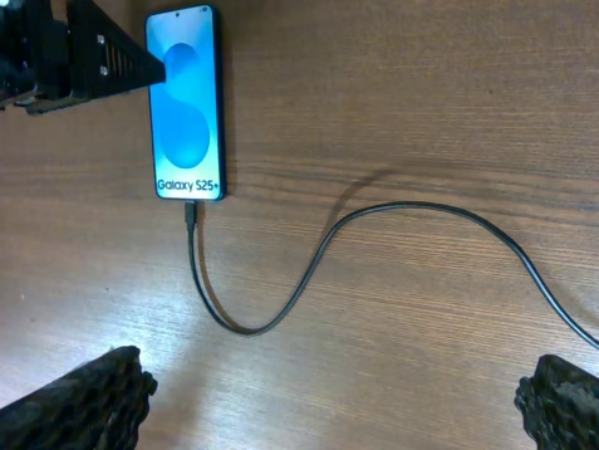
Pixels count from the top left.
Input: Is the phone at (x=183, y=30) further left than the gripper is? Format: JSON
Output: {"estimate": true}
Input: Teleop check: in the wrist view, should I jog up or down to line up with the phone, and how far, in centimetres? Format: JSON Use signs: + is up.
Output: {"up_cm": 7.6}
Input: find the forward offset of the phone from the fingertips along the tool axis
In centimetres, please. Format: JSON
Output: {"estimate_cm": 30.0}
